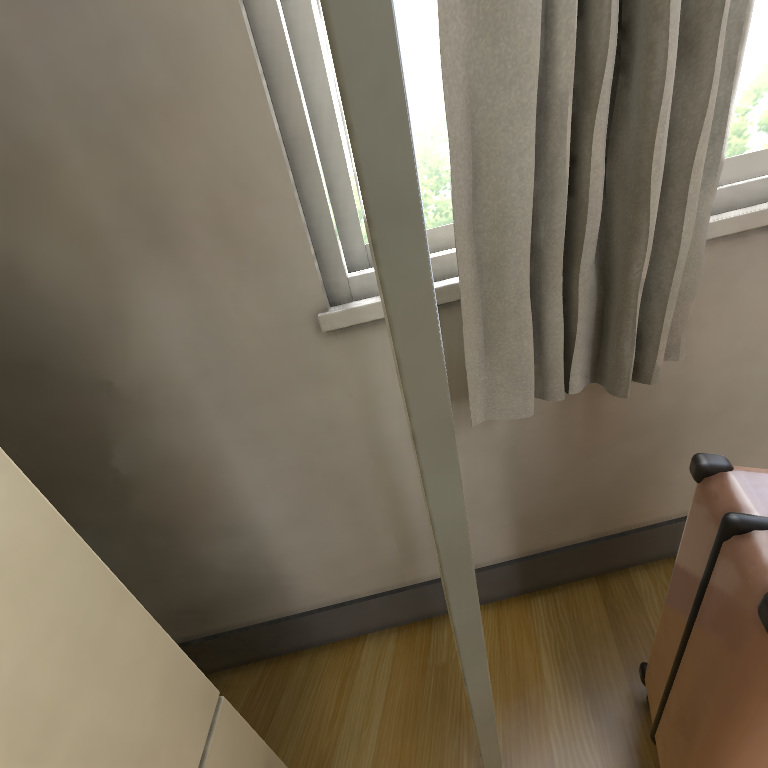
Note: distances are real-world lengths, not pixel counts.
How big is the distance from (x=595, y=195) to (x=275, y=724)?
1.29 meters

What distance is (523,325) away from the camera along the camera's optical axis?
46.1cm

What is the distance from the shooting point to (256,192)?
0.46 m

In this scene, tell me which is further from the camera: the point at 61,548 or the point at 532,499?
the point at 532,499

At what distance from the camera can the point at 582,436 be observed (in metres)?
0.72

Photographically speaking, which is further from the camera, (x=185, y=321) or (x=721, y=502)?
(x=185, y=321)

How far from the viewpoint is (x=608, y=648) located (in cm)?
77.0

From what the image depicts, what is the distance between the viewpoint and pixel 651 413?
28.08 inches

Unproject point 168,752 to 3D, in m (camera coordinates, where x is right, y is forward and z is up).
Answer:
(-0.194, 0.277, -0.331)

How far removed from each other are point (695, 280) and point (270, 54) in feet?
2.47

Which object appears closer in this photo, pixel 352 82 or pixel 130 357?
pixel 352 82

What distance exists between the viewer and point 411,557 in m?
0.82

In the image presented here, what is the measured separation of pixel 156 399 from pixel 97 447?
16.5 cm

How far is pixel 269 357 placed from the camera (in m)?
0.57

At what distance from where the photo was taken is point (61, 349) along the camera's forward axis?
52.2cm

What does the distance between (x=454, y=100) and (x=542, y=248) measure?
22.0 centimetres

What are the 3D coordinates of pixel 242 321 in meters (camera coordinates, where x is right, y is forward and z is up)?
(-0.245, 0.535, 0.108)

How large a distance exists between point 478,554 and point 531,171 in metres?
0.87

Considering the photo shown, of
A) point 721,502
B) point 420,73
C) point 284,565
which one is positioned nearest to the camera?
point 721,502

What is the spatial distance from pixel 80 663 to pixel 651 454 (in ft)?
3.40

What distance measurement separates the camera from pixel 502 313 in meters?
0.46

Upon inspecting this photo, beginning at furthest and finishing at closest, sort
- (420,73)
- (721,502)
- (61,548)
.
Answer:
(420,73) → (721,502) → (61,548)

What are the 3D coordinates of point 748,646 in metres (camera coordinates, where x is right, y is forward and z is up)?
(0.367, 0.310, -0.264)
